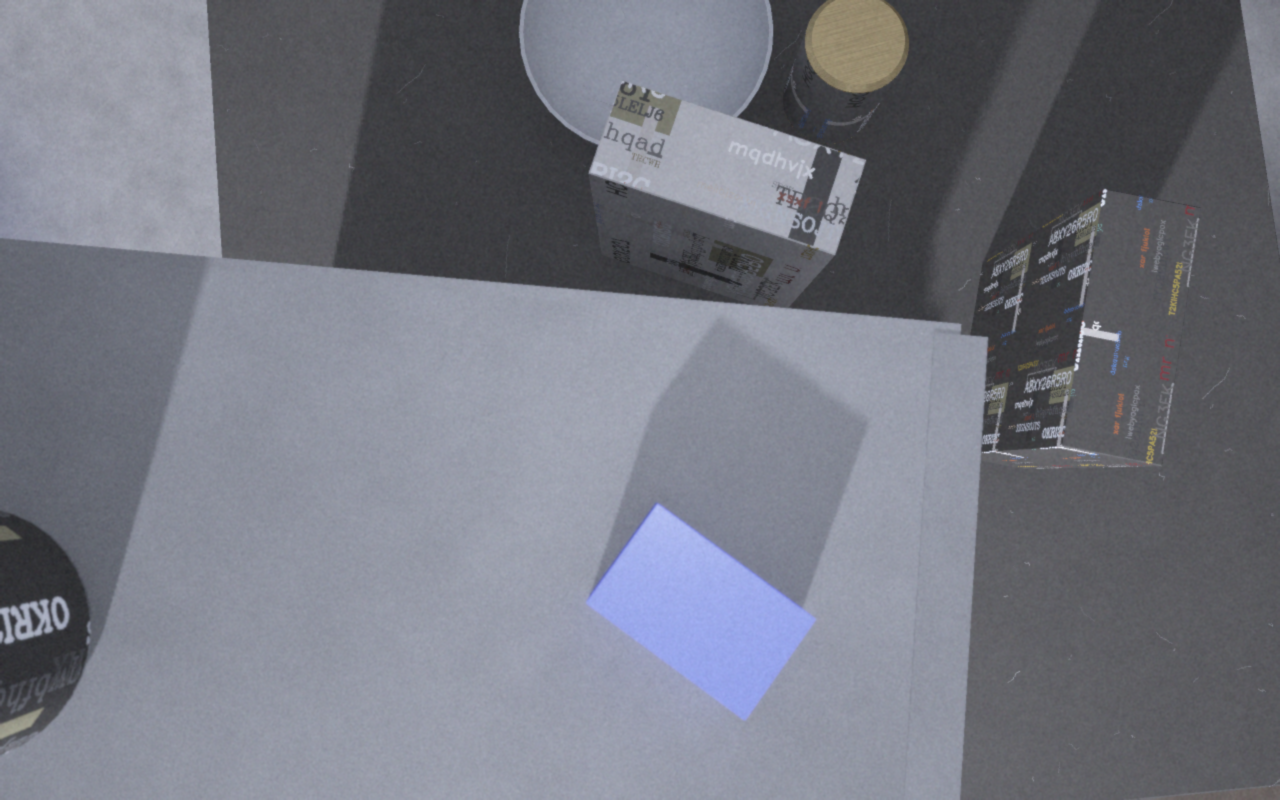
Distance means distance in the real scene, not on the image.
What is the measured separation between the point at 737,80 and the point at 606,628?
0.567m

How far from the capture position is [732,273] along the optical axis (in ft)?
2.208

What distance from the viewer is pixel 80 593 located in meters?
0.273

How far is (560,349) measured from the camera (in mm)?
286

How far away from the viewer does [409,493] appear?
283 mm

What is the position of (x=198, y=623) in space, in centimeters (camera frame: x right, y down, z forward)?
(-13.3, 6.7, 27.9)

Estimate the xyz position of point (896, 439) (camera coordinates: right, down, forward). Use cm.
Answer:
(7.8, 1.2, 28.4)

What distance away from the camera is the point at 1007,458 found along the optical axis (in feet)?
2.239

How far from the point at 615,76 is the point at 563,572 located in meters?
0.579

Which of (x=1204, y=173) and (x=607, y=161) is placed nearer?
(x=607, y=161)

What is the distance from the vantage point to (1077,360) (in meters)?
0.550

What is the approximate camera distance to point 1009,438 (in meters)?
0.628

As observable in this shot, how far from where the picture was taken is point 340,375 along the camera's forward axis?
285 millimetres

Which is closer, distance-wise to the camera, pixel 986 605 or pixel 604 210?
pixel 604 210

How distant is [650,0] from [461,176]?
212 mm

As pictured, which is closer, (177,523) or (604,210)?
(177,523)

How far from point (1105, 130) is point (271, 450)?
0.731 meters
